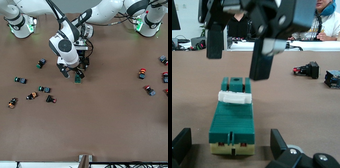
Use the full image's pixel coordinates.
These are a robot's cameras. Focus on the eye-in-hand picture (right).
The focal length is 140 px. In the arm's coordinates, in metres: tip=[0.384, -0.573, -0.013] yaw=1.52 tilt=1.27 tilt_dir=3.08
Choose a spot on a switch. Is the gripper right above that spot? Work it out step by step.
Switch: at (232, 122)
Where the gripper would land: (231, 136)
Gap right in the image ≈ 0.002 m
Gap up in the image ≈ -0.016 m (measured in the arm's xy plane; from this camera angle, the point appears above the landing spot)
Image right, in the arm's axes = (cos(yaw), sin(yaw)) = (cos(1.52), sin(1.52)) = (0.051, 0.999)
Image up, in the arm's axes = (-sin(yaw), cos(yaw)) = (-0.999, 0.051)
Move = gap right × image right + gap up × image up = 0.002 × (0.051, 0.999) + (-0.016) × (-0.999, 0.051) = (0.016, 0.001) m
Goal = tip + move = (0.384, -0.573) + (0.016, 0.001) = (0.400, -0.572) m
Distance to move = √(0.016² + 0.001²) = 0.016 m
Lined up (within 0.02 m)? 0.016 < 0.02, so yes
